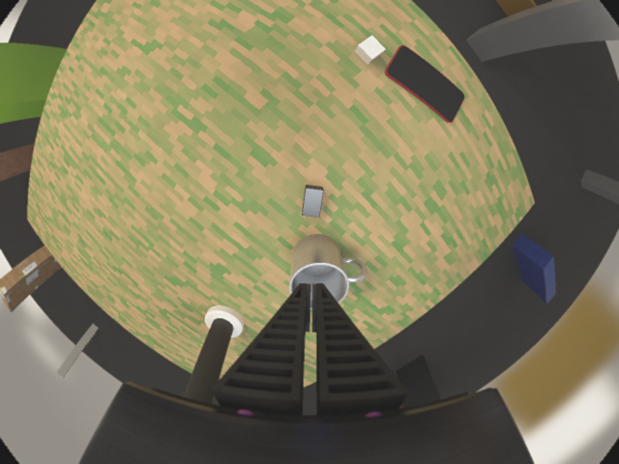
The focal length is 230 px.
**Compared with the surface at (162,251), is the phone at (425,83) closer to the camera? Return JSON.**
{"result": true}

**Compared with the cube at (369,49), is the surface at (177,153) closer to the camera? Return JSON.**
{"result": false}

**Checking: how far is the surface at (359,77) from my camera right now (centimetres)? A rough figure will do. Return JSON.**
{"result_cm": 29}

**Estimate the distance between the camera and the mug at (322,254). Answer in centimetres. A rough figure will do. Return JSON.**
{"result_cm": 33}

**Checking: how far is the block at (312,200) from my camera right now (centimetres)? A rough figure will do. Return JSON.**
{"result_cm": 35}

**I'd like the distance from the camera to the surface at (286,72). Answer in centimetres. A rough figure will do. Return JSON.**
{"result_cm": 29}

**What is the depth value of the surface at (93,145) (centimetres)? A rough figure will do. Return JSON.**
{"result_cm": 31}

